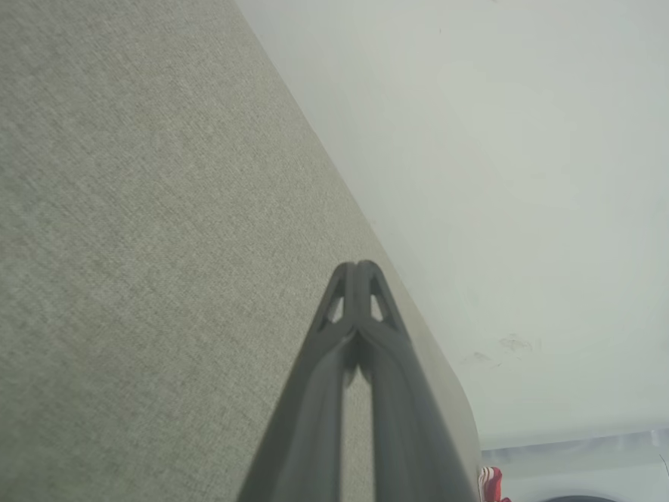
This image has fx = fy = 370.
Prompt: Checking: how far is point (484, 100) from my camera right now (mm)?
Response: 548 mm

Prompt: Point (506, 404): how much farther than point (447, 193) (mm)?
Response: 357 mm

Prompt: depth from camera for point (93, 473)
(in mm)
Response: 146 mm

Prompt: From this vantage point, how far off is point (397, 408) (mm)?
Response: 63 mm

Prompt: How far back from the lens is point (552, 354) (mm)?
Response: 854 mm

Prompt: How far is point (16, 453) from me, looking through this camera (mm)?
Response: 130 mm

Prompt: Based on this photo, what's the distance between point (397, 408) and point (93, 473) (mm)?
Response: 143 mm

